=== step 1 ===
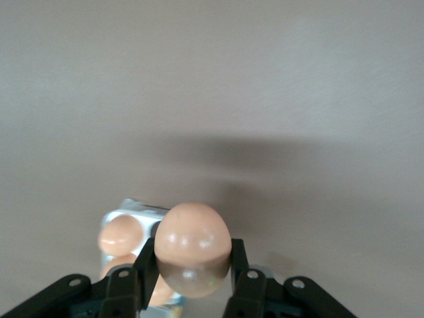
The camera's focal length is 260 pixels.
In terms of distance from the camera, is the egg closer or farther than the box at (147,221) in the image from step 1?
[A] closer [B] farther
[A]
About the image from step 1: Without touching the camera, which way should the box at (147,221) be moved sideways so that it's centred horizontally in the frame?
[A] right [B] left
[A]
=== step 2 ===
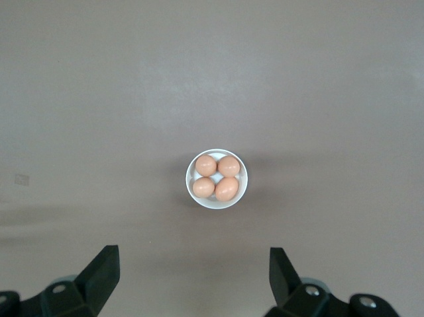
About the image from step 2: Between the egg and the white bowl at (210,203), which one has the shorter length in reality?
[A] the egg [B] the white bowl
[A]
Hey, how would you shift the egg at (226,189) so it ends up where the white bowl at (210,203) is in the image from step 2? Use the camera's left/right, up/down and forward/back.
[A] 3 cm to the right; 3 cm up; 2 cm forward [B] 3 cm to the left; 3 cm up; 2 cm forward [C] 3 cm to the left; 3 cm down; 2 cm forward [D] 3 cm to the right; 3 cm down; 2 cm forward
[C]
